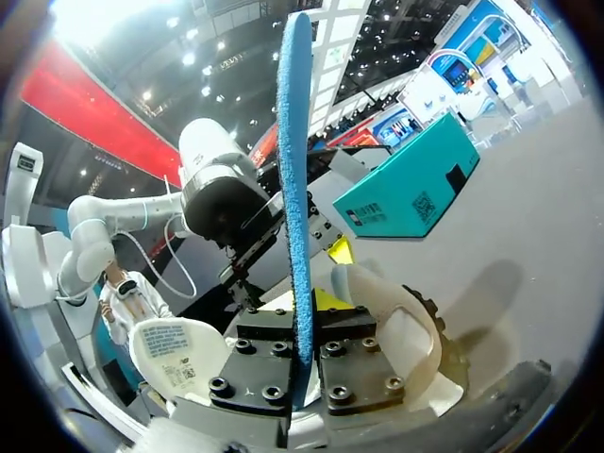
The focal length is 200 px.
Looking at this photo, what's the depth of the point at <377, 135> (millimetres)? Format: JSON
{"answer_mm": 6594}
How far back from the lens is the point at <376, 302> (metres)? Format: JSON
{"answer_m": 0.09}
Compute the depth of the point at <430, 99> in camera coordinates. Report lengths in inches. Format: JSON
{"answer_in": 192}
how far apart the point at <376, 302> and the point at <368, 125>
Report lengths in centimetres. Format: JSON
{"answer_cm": 778}
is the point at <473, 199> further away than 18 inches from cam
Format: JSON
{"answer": false}
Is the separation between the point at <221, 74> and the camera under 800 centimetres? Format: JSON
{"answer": true}
